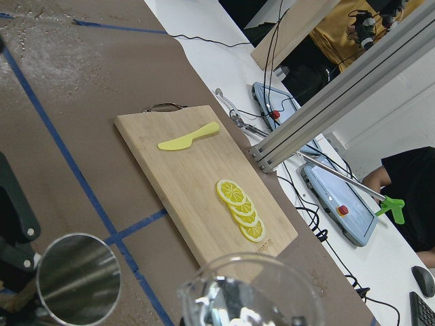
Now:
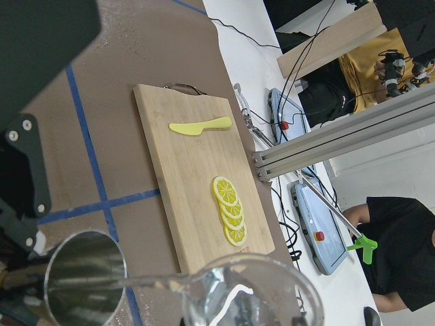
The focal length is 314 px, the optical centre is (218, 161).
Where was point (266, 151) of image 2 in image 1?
[261, 143]
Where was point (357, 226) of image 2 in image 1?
[380, 190]
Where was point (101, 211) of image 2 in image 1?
[114, 244]
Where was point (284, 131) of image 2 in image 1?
[277, 119]
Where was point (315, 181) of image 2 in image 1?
[323, 159]
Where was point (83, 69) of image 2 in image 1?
[61, 118]
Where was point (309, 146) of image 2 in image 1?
[301, 124]
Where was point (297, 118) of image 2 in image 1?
[286, 104]
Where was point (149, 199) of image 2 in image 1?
[157, 220]
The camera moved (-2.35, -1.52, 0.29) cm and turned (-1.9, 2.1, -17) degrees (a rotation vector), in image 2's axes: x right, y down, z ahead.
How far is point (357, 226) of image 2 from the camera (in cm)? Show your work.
In image 1: (380, 190)
Lens distortion: small
With the camera's turn undone = (380, 190) rotated by (1.9, -2.1, 17) degrees = (352, 223)
Parallax in x = 352 − 357 = -5 px, too small to triangulate
Estimated depth ≈ 155.8 cm
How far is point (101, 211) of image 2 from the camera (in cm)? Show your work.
In image 1: (114, 244)
Lens distortion: small
With the camera's turn undone = (114, 244) rotated by (1.9, -2.1, 17) degrees = (83, 198)
Parallax in x = 83 − 101 = -18 px
Pixels from centre = 83 − 218 = -135 px
Depth = (focal length × move right − pixels from centre × move ahead) ÷ parallax = (314 × (-2.35) − (-135) × 0.29) ÷ (-18) = (-737.9 − (-39.15)) ÷ (-18) = -698.75 ÷ (-18) = 38.8 cm
